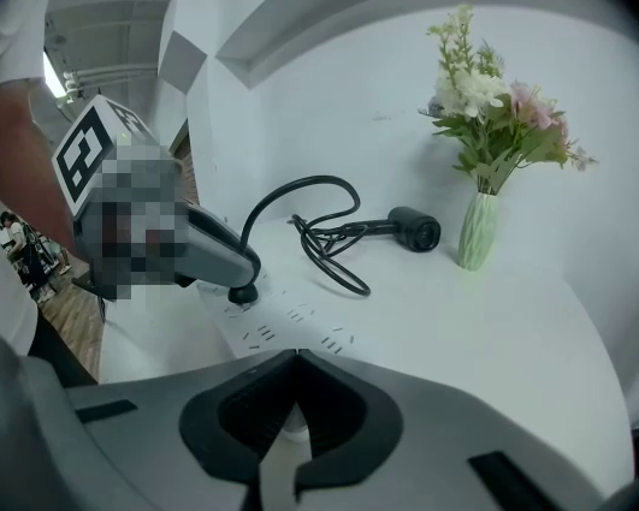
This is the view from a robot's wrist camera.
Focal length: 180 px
> Figure out the depth difference between pixel x=391, y=304 and the closer pixel x=223, y=266
(A) 0.06 m
(B) 0.09 m
(C) 0.04 m
(D) 0.03 m
(B)
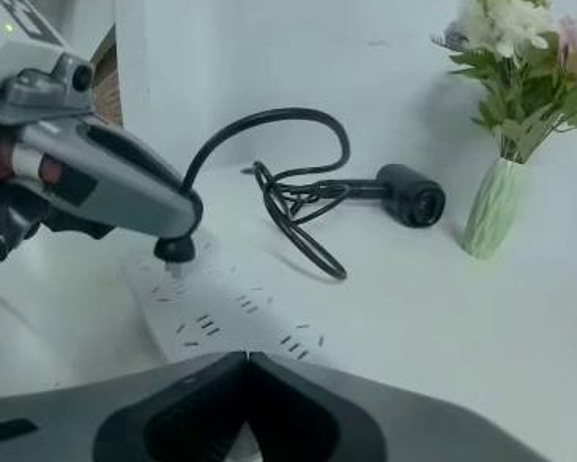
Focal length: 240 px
> Figure out the depth difference between pixel x=117, y=339 and the closer pixel x=136, y=188
(A) 0.02 m
(B) 0.04 m
(B)
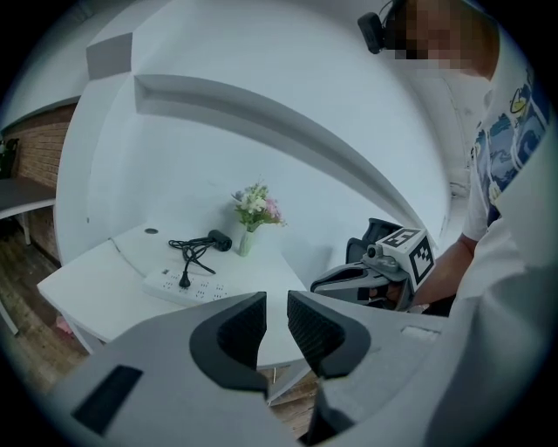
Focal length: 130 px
> Figure out the depth difference between pixel x=303, y=147 and the closer strip at x=194, y=291
(A) 0.45 m
(B) 0.82 m
(A)
